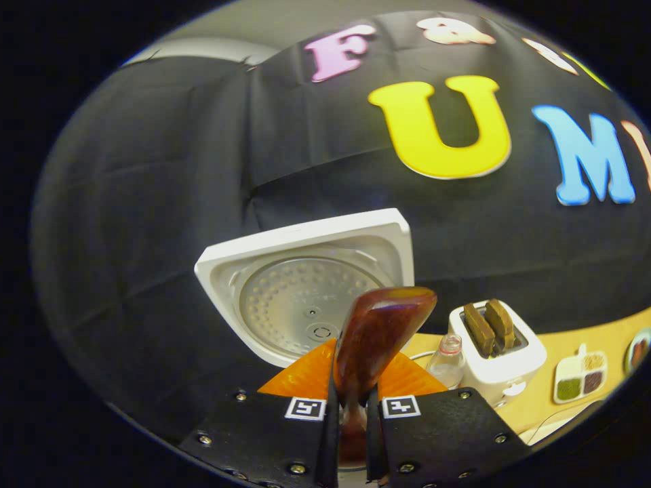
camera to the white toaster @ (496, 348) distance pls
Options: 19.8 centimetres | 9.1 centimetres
19.8 centimetres
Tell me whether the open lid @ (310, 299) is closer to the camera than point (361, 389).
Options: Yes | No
No
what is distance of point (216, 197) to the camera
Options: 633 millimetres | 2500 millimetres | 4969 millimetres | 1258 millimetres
633 millimetres
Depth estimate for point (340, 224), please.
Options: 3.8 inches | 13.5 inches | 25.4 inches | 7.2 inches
7.2 inches
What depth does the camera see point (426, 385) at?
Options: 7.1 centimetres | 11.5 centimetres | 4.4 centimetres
7.1 centimetres
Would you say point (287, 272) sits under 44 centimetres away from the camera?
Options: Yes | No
Yes
